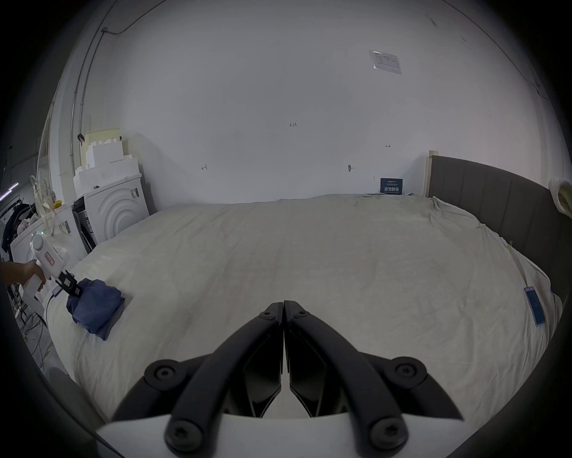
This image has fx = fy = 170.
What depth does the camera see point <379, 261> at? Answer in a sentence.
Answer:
In camera coordinates, point <379, 261> has a depth of 389 mm.
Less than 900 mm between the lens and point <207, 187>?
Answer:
no
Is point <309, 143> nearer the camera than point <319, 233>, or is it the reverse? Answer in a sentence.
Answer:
Point <309, 143> and point <319, 233> differ in depth, and the closer of them is point <319, 233>.
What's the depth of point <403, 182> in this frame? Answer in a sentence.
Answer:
The estimated depth of point <403, 182> from the camera is 958 mm.
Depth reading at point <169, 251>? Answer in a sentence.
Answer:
The depth of point <169, 251> is 507 mm.
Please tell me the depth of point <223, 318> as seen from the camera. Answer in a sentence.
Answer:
The distance between the lens and point <223, 318> is 280 mm.
